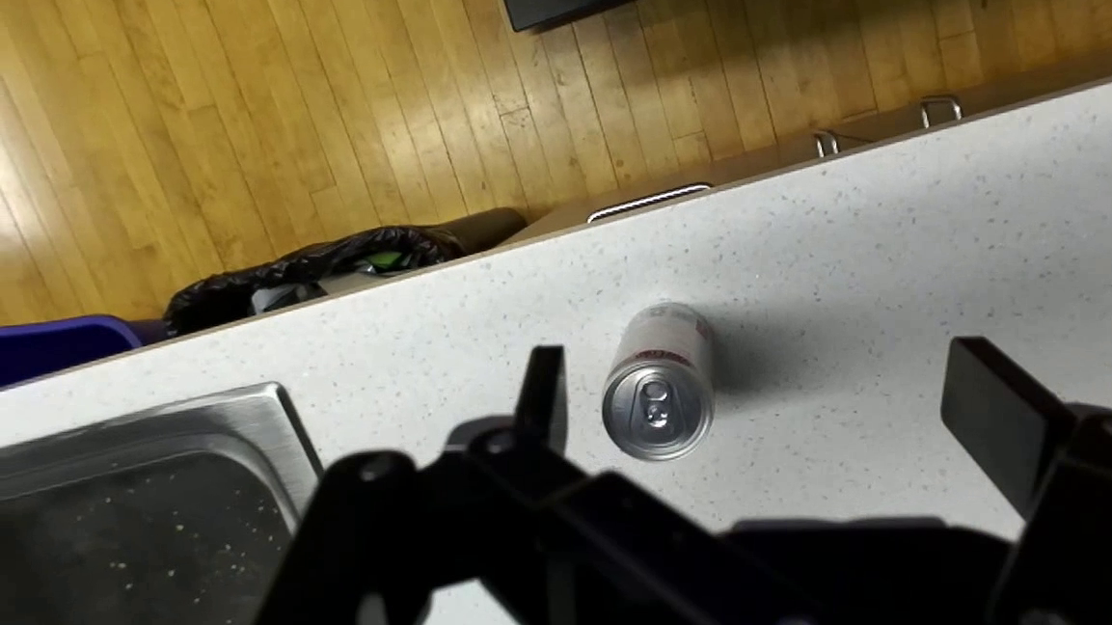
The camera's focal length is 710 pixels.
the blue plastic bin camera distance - 0.954 m.
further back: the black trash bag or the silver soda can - The black trash bag.
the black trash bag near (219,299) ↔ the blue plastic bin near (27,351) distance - 0.314 m.
